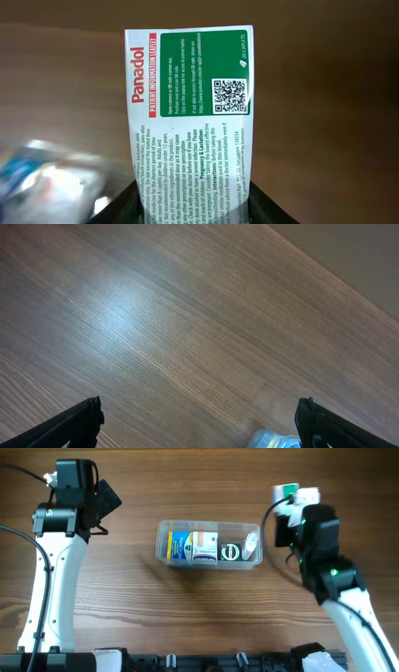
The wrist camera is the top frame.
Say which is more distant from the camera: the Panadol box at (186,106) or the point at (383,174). The point at (383,174)
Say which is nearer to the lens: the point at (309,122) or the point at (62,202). The point at (62,202)
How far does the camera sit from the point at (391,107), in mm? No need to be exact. 435 mm
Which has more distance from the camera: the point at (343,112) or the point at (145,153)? The point at (343,112)
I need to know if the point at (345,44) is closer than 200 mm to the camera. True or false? False
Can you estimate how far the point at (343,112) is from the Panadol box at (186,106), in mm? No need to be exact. 469 mm
